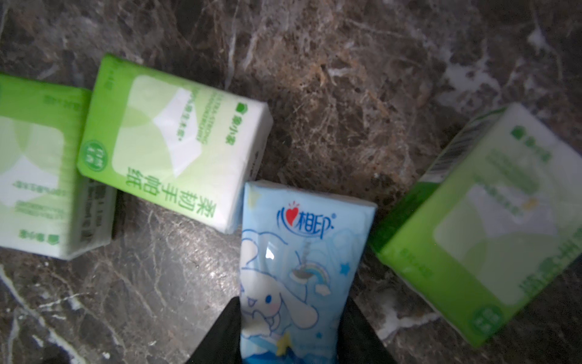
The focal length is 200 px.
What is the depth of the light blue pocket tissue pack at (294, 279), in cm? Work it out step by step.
Physical size: about 4.2 cm
Endpoints: (239, 269), (349, 290)
Size in pixels = sqrt((349 - 239)^2 + (290 - 269)^2) = 112 px
Depth = focal length * physical size / size in pixels = 200 * 4.2 / 112 = 7.5 cm
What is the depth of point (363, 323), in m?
0.073
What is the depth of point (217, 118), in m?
0.079
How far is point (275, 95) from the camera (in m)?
0.105
